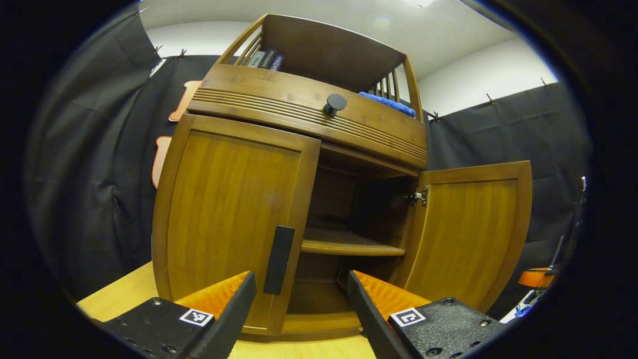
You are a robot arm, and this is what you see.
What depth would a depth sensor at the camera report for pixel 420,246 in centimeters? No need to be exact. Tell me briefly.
36 cm.
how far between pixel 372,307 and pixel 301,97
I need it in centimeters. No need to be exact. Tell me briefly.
Looks like 35 cm.
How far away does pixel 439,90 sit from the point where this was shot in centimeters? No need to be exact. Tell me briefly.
Its depth is about 102 cm.
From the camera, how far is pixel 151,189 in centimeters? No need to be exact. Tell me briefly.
Its depth is about 65 cm.
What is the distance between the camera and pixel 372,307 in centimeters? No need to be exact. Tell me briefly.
Somewhere near 8 cm.
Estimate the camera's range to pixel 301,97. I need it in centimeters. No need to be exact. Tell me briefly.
Approximately 31 cm.
